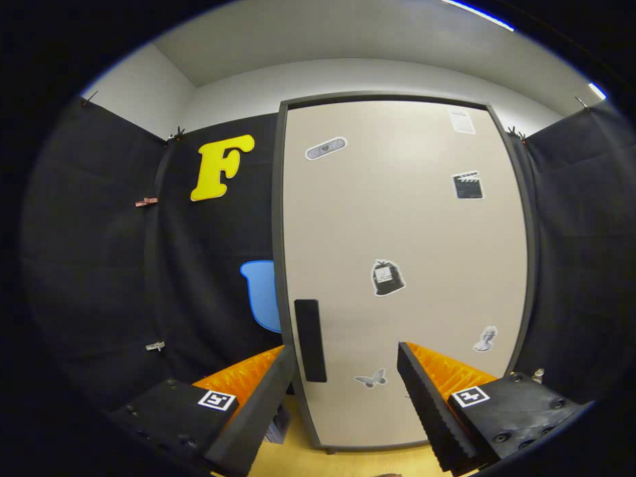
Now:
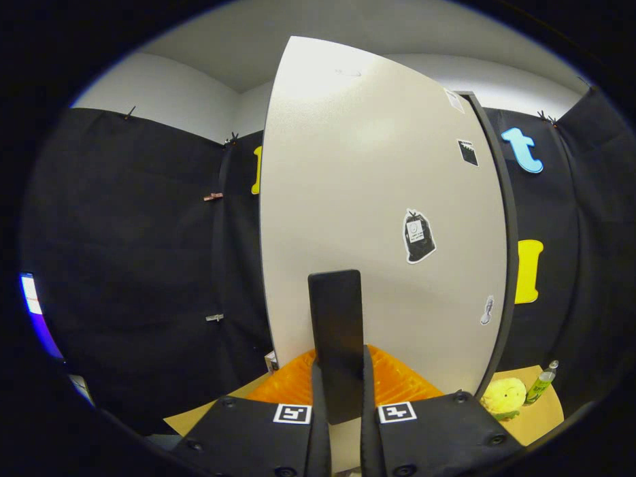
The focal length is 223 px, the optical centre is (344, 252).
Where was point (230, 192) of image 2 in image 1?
[166, 198]
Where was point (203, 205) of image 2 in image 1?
[136, 212]
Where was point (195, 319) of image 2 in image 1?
[136, 348]
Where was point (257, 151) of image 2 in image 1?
[202, 149]
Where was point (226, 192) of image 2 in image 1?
[161, 198]
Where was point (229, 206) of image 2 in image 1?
[164, 214]
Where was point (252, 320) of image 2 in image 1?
[196, 347]
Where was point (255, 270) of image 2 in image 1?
[193, 290]
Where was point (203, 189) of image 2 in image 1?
[137, 193]
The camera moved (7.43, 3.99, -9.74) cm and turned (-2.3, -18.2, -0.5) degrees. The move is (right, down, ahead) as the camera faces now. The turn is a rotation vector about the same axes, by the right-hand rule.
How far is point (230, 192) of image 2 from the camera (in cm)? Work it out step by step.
Same point in image 1: (166, 198)
Lens distortion: too large to triangulate
Depth by eye ~ 97.5 cm
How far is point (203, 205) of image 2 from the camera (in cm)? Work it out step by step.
Same point in image 1: (136, 212)
Lens distortion: too large to triangulate
Depth by eye ~ 92.5 cm
